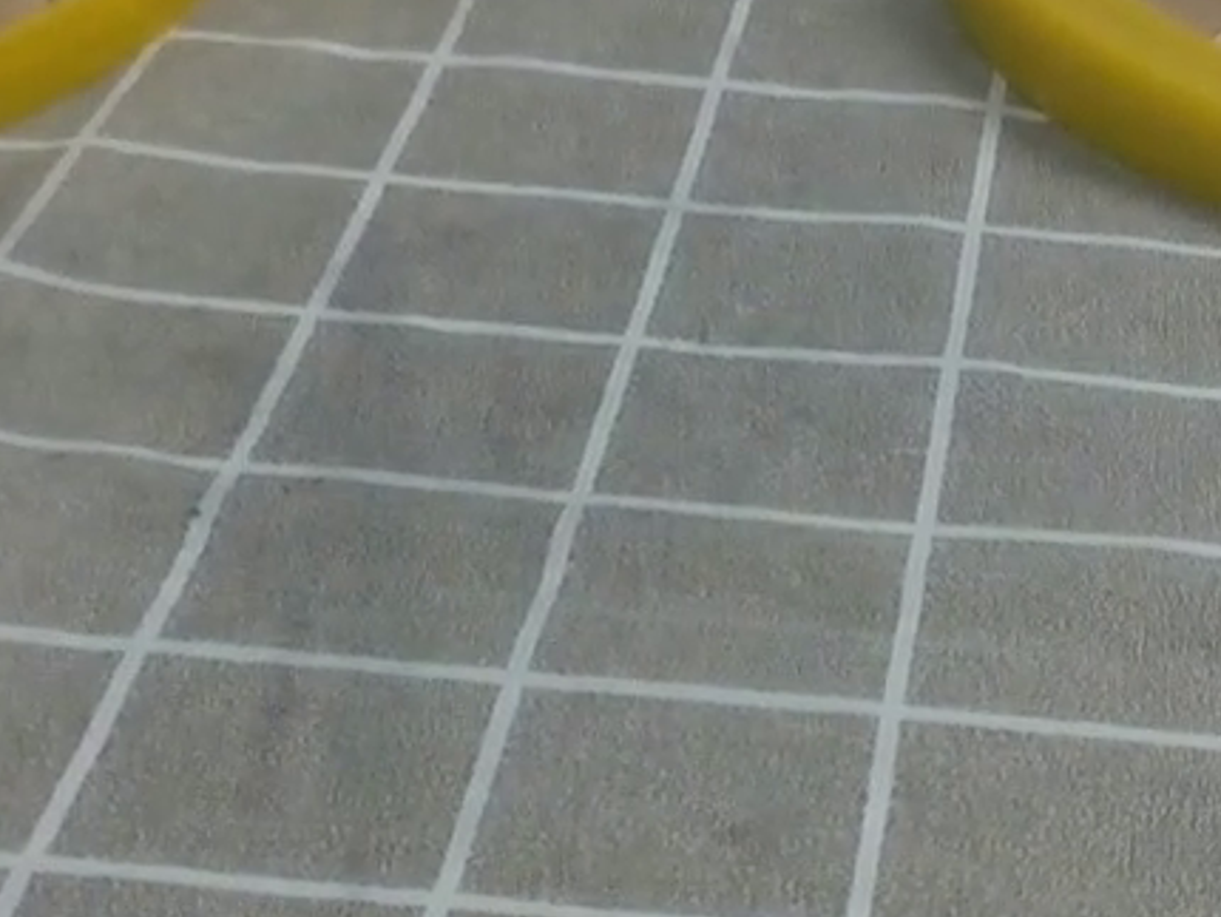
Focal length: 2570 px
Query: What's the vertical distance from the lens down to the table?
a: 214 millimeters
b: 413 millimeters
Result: a
